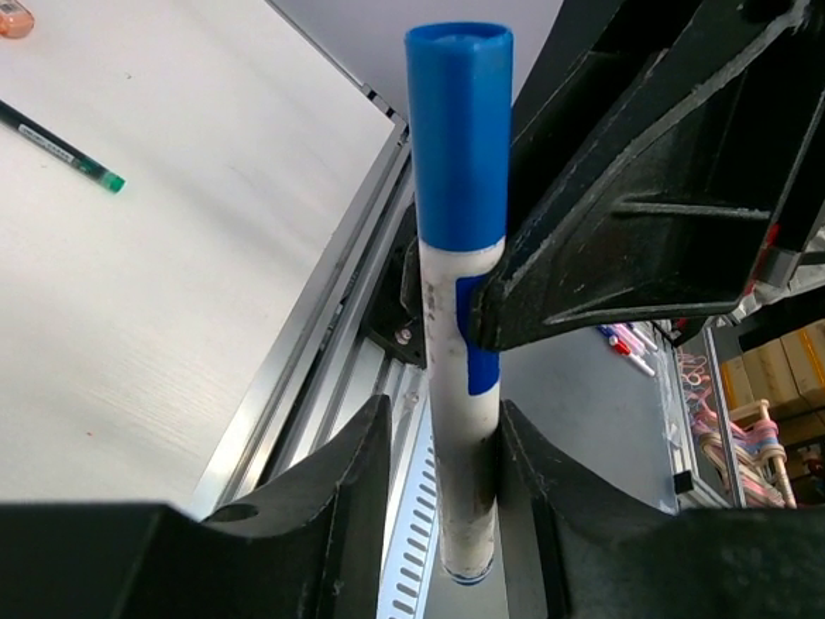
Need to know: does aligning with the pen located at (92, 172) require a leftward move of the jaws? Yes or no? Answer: yes
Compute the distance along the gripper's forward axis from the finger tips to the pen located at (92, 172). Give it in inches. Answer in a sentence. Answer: The pen located at (92, 172) lies ahead of the gripper tips, along the gripper axis, by 8.7 in.
